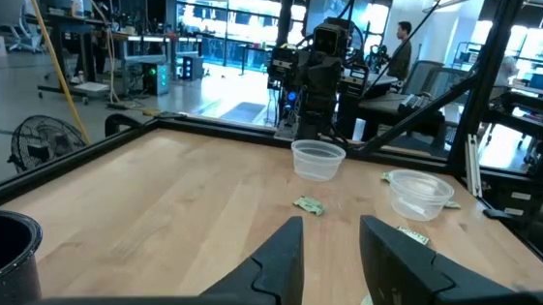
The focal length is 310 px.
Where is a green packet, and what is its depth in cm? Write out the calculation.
Location: (305, 202)
Endpoints: (299, 199), (323, 211)
Size in the image = √((323 - 299)² + (211 - 199)²) = 27 px
Actual size ≈ 4.5 cm
Depth = focal length × actual size / size in the image = 310 × 4.5 / 27 = 51.7 cm
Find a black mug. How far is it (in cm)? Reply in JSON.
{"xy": [15, 231], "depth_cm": 22.8}
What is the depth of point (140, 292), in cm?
29.3
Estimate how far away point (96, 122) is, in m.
3.46
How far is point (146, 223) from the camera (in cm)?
39.7
